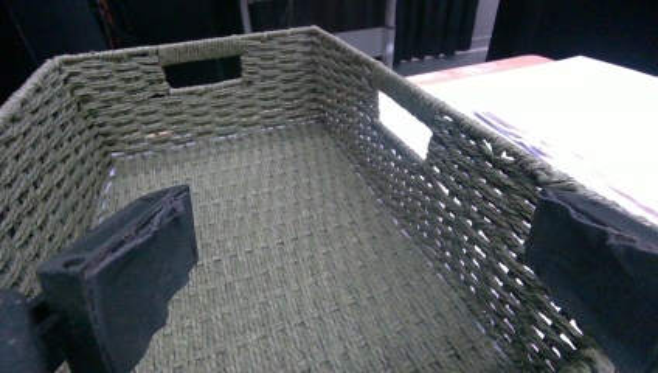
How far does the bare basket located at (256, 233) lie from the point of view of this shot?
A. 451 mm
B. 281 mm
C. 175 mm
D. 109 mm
B
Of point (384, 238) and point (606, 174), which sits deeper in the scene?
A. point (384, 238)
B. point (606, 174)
B
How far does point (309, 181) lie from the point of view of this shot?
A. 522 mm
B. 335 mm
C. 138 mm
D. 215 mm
B
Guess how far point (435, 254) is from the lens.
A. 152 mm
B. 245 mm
B
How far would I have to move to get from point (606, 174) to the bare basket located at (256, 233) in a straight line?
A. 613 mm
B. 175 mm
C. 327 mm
C
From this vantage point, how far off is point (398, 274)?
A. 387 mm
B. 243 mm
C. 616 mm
B
